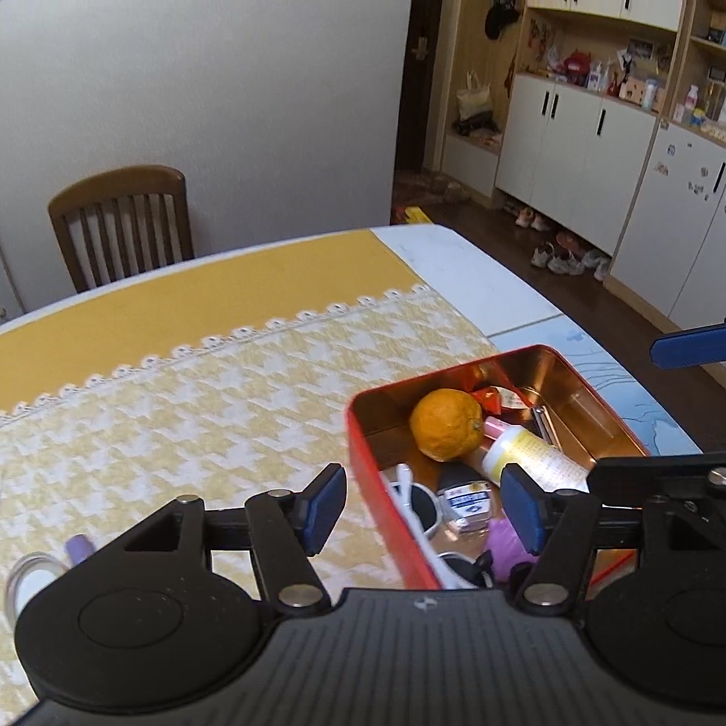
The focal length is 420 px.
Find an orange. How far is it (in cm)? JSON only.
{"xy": [445, 422], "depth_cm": 28.2}
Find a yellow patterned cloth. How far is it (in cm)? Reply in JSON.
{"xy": [240, 414], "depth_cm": 33.3}
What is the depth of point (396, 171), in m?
2.916
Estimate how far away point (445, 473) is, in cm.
29.4
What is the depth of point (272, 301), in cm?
44.7
